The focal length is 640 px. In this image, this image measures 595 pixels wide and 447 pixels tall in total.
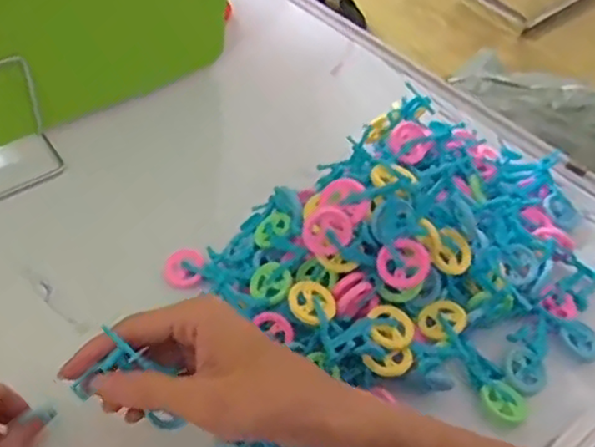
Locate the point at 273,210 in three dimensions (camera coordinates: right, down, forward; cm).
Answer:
(-2.0, -0.9, 48.1)

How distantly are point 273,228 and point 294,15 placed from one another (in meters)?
0.327

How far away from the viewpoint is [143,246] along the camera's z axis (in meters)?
0.477

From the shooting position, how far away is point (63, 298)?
44.2 centimetres

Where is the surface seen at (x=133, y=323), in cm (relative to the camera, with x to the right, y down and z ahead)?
(-8.6, 5.2, 32.4)

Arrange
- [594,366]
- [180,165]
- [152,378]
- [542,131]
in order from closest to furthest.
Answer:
[152,378] < [594,366] < [180,165] < [542,131]

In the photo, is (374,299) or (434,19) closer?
(374,299)

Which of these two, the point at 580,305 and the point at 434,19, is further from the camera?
the point at 434,19

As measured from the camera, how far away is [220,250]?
18.99 inches

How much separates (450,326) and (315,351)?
90mm

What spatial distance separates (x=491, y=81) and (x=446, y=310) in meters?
0.834

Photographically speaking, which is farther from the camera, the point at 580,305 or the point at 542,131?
the point at 542,131

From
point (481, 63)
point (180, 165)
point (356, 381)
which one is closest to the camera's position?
point (356, 381)

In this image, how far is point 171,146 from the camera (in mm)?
548

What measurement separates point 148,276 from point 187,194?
3.24 inches

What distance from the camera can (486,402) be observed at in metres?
0.423

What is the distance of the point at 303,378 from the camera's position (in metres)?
0.319

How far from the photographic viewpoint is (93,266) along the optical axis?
0.463 m

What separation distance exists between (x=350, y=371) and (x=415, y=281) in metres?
0.069

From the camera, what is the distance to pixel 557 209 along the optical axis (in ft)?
1.765

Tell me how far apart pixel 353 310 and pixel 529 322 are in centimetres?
12.9

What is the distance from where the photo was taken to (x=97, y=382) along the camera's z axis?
0.314 meters

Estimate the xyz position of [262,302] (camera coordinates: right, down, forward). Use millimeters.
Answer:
(-24, 52, 420)
